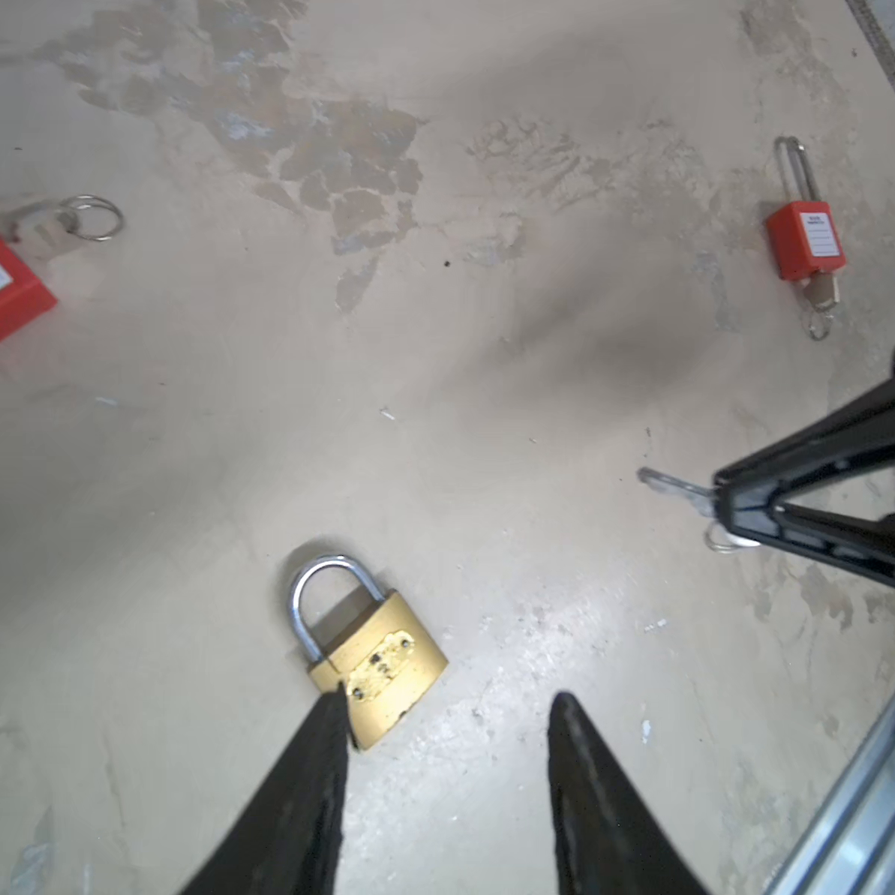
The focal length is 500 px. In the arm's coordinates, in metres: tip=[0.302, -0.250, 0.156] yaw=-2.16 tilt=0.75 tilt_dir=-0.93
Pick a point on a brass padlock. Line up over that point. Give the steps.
Brass padlock: pixel (385, 664)
Going straight down, the gripper lands at: (354, 638)
Offset right in the image ≈ 0.014 m
Offset up in the image ≈ -0.010 m
Image right, in the arm's axes = (cos(yaw), sin(yaw)) = (cos(-2.16), sin(-2.16)) = (-0.556, -0.831)
Image up, in the arm's axes = (-sin(yaw), cos(yaw)) = (0.831, -0.556)
Move = offset right × image right + offset up × image up = 0.014 × (-0.556, -0.831) + (-0.010) × (0.831, -0.556) = (-0.016, -0.006) m
New position = tip + move = (0.302, -0.250) + (-0.016, -0.006) = (0.286, -0.256) m
Length of the move = √((-0.016)² + (-0.006)²) = 0.017 m
Lined up before the move (within 0.02 m)? 0.017 < 0.02, so yes
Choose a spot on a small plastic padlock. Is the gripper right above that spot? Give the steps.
Small plastic padlock: pixel (806, 245)
Going straight down, the gripper lands at: (354, 638)
Offset right in the image ≈ 0.293 m
Offset up in the image ≈ 0.221 m
Image right, in the arm's axes = (cos(yaw), sin(yaw)) = (cos(-2.16), sin(-2.16)) = (-0.556, -0.831)
Image up, in the arm's axes = (-sin(yaw), cos(yaw)) = (0.831, -0.556)
Move = offset right × image right + offset up × image up = 0.293 × (-0.556, -0.831) + 0.221 × (0.831, -0.556) = (0.021, -0.366) m
New position = tip + move = (0.302, -0.250) + (0.021, -0.366) = (0.323, -0.616) m
Length of the move = √(0.021² + (-0.366)²) = 0.367 m
Lined up (within 0.02 m)? 0.367 ≥ 0.02, so no
